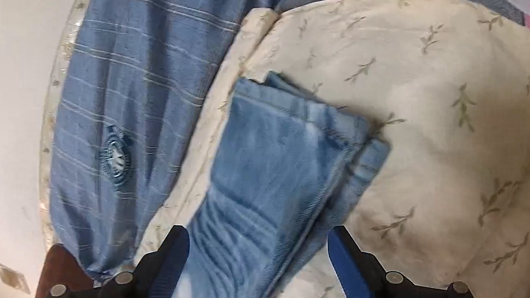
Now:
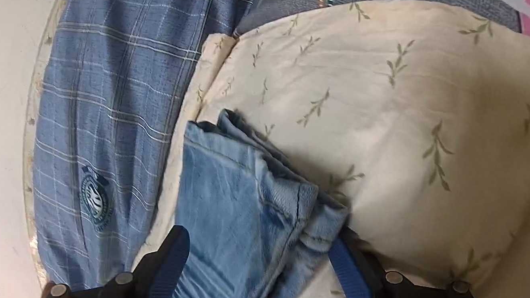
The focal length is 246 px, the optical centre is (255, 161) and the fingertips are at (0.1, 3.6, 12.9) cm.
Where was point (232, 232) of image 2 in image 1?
[278, 172]
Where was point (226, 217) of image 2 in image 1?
[272, 160]
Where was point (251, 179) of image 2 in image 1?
[301, 124]
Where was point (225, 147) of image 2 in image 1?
[276, 98]
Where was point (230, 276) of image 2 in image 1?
[273, 212]
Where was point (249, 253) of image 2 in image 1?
[299, 186]
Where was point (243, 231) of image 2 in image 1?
[290, 170]
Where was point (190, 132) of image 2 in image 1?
[242, 86]
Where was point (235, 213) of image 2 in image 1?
[282, 155]
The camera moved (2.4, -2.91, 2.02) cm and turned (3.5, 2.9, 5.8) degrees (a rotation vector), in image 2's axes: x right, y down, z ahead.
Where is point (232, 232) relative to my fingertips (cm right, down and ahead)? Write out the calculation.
Same point in image 1: (278, 172)
Lens distortion: small
Corrected for the turn = (278, 172) rotated by (-3.5, -2.9, -5.8) degrees = (267, 185)
Disparity in y = 185 - 232 = -47 px
Pixels from centre = 185 - 161 = 24 px
Depth = (focal length * move down - pixels from centre * move ahead) / disparity = (246 * (-2.91) - 24 * 2.02) / (-47) = (-715.86 - 48.48) / (-47) = -764.34 / (-47) = 16.3 cm
Right of the camera = (x - centre x) * depth / focal length = (232 - 255) * 16.3 / 246 = -1.5 cm
Down from the camera = (y - centre y) * depth / focal length = (232 - 161) * 16.3 / 246 = 4.7 cm
Offset = (right, down, depth) - fingertips = (-1.5, 4.7, 16.3) - (0.1, 3.6, 12.9) = (-1.6, 1.1, 3.4) cm
Is that point where the fingertips would close? no
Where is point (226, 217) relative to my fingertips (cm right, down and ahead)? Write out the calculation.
Same point in image 1: (272, 160)
Lens distortion: small
Corrected for the turn = (272, 160) rotated by (-3.5, -2.9, -5.8) degrees = (260, 174)
Disparity in y = 174 - 217 = -43 px
Pixels from centre = 174 - 161 = 13 px
Depth = (focal length * move down - pixels from centre * move ahead) / disparity = (246 * (-2.91) - 13 * 2.02) / (-43) = (-715.86 - 26.26) / (-43) = -742.12 / (-43) = 17.3 cm
Right of the camera = (x - centre x) * depth / focal length = (226 - 255) * 17.3 / 246 = -2.0 cm
Down from the camera = (y - centre y) * depth / focal length = (217 - 161) * 17.3 / 246 = 3.9 cm
Offset = (right, down, depth) - fingertips = (-2.0, 3.9, 17.3) - (0.1, 3.6, 12.9) = (-2.1, 0.3, 4.4) cm
Is that point where the fingertips would close? no
